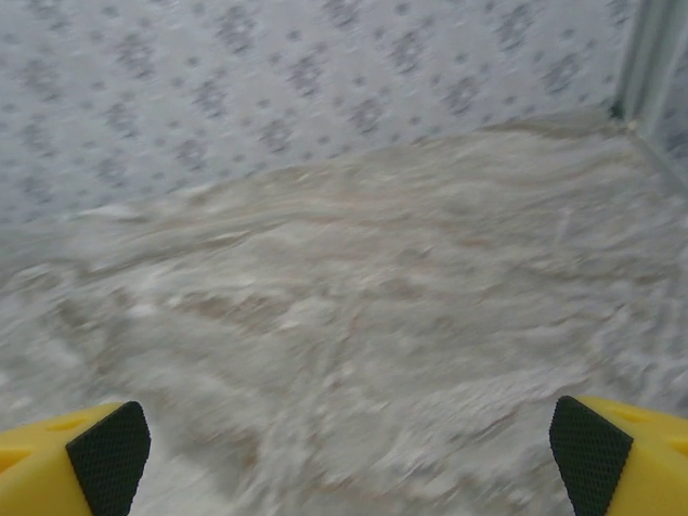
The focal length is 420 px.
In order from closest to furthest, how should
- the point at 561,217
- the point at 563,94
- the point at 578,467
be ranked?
the point at 578,467, the point at 561,217, the point at 563,94

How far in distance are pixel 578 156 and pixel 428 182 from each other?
0.16 meters

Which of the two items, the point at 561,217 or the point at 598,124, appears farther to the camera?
the point at 598,124

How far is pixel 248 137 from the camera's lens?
1.746 feet

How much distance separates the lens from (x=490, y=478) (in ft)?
0.87

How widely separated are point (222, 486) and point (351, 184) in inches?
12.98

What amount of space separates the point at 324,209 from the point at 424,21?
0.737 ft

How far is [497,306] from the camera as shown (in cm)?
34.6

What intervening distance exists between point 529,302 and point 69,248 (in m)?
0.53

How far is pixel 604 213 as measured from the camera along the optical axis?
38.7cm

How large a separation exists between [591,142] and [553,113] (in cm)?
7.1

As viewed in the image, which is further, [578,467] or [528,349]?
[528,349]

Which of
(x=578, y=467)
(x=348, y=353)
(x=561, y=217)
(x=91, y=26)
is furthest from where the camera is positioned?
(x=91, y=26)

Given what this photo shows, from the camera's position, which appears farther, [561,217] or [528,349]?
[561,217]

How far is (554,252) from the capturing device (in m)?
0.37

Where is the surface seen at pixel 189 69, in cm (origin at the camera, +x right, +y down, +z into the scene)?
(-17.3, -21.0, 47.0)

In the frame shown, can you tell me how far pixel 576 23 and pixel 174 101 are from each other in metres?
0.46

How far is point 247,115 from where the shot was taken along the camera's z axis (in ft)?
1.68

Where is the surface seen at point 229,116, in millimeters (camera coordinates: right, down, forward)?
(-139, -171, 511)

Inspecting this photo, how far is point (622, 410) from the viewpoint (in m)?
0.08

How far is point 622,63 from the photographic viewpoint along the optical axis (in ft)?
1.58

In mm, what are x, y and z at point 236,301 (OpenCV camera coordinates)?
(-104, 43, 411)

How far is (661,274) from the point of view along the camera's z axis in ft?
1.09
